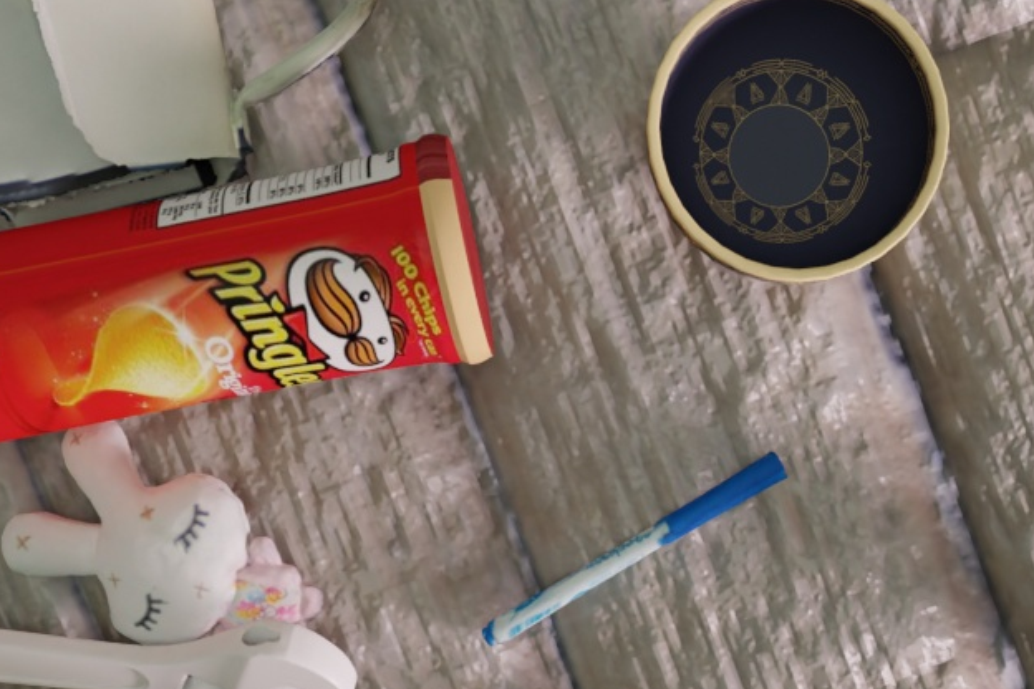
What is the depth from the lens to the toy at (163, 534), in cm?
60.4
